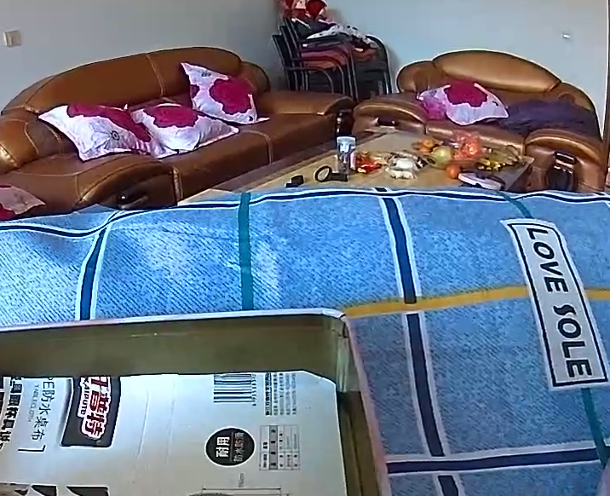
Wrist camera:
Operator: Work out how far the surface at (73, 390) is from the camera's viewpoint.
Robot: approximately 0.210 meters
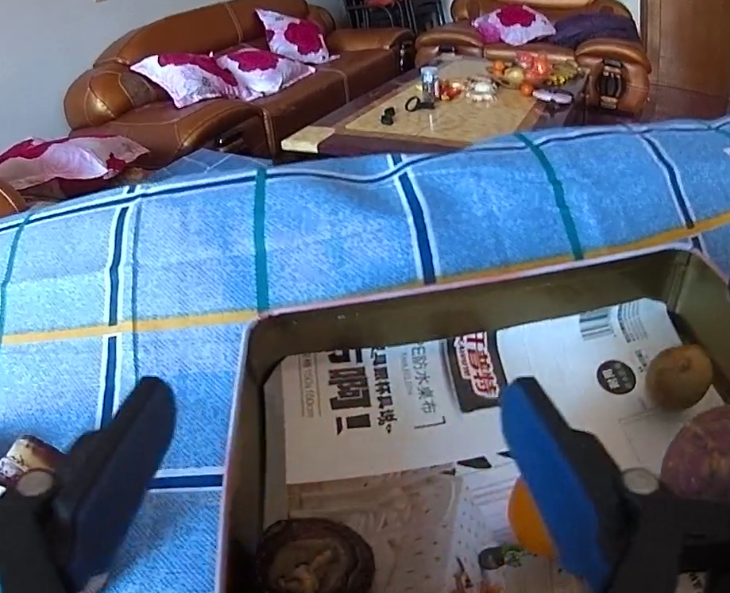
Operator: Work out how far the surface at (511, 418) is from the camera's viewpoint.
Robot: approximately 0.108 meters
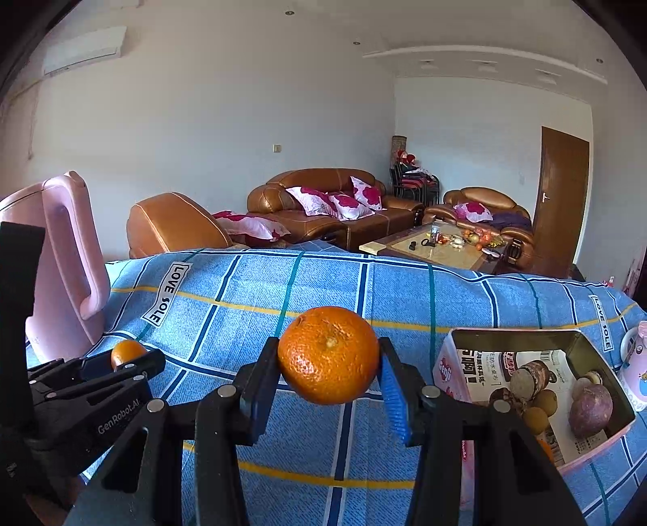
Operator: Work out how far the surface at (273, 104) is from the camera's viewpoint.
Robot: approximately 2.116 meters
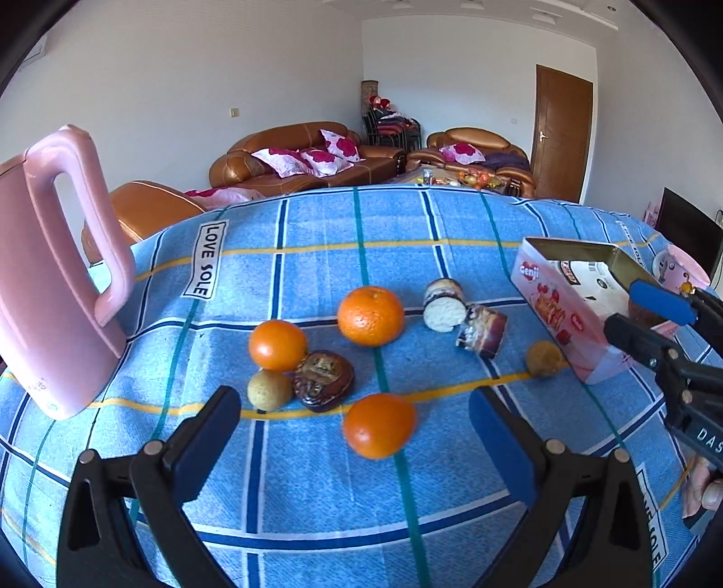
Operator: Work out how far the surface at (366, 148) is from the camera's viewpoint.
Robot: approximately 2.945 meters
